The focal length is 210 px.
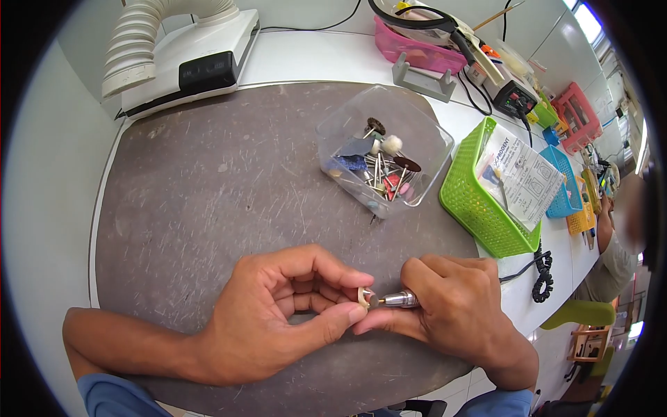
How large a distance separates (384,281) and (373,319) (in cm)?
5.7

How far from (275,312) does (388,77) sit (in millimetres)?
340

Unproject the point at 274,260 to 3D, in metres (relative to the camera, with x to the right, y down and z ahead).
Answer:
(-0.033, 0.026, 0.122)

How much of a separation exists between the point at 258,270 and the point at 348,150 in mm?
145

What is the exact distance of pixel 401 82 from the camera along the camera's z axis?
0.259 m

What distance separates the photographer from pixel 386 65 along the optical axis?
283 millimetres

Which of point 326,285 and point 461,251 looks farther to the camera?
point 461,251

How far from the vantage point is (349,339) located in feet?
0.554

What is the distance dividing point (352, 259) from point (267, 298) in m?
0.093

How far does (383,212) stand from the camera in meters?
0.202

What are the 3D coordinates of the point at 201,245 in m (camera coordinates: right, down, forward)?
(-0.122, 0.026, 0.174)

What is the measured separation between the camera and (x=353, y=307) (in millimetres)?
124

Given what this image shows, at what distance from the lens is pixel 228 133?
0.690 ft

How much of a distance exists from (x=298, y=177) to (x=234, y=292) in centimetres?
12.7

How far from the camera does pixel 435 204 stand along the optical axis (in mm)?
214

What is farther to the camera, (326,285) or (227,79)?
(227,79)

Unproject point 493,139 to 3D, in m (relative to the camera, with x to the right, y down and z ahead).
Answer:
(0.186, -0.089, 0.180)

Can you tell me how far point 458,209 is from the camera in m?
0.199

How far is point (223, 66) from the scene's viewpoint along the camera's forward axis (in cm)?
17.7

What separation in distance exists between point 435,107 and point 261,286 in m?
0.338
